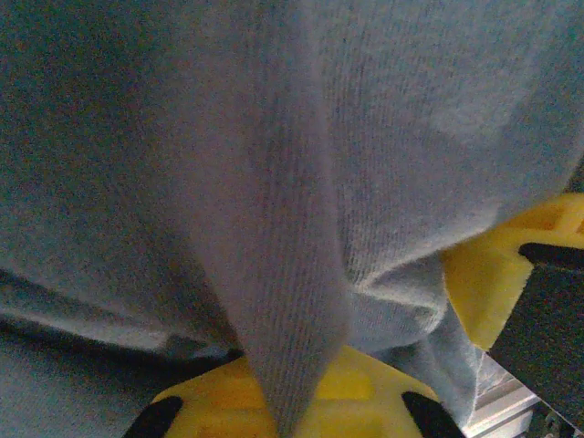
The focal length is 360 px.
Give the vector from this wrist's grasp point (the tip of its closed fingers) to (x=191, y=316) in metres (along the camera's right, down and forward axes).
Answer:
(-0.023, -0.013, -0.012)

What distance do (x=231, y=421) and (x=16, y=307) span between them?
0.057m

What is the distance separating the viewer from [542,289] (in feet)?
0.223

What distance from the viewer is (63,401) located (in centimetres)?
9.0

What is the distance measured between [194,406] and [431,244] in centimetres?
5.8

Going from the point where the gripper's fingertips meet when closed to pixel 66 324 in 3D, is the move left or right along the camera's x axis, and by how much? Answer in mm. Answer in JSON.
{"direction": "left", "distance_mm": 53}

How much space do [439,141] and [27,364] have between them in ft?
0.362

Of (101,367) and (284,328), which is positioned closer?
(284,328)

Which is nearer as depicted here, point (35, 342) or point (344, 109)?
point (344, 109)

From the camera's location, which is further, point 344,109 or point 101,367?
point 101,367

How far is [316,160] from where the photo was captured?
62 millimetres

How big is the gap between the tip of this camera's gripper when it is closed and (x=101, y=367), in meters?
0.051

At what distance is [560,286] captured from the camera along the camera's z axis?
6.5 centimetres

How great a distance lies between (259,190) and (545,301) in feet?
0.194

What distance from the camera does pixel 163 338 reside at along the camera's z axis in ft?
0.293

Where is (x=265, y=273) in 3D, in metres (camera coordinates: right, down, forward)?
(-0.004, 0.010, 0.065)

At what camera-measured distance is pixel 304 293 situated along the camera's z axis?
66 millimetres

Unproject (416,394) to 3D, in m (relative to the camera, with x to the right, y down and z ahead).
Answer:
(0.023, 0.031, 0.063)

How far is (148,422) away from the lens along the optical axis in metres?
0.057

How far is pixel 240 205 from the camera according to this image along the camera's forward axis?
6.5 cm

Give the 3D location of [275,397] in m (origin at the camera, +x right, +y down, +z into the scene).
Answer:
(-0.002, 0.030, 0.060)

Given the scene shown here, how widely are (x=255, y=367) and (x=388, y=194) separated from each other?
0.044 m

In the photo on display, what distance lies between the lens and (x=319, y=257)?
0.066 metres
